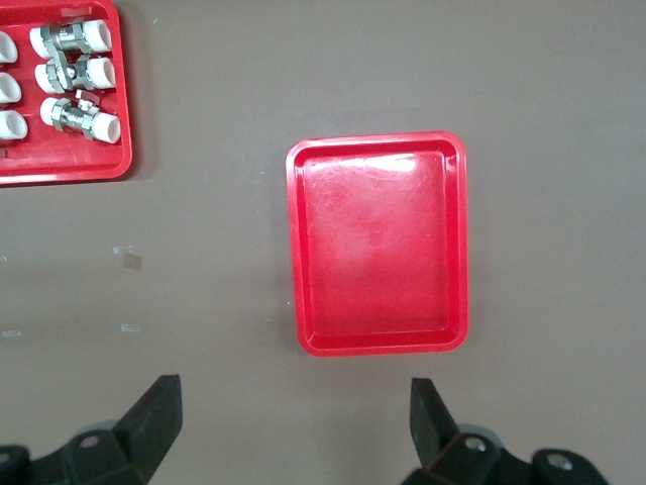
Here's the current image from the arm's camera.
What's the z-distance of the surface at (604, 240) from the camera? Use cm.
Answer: 60.3
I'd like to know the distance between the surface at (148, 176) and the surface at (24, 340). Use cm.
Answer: 35.6
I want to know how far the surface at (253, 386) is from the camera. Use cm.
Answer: 65.1
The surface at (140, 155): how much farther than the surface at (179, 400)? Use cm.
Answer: 45.9
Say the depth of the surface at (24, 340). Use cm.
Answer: 65.5
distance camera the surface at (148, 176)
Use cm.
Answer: 61.5
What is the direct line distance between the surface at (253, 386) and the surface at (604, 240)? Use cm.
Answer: 60.7
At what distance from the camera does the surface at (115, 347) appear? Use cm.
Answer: 65.1
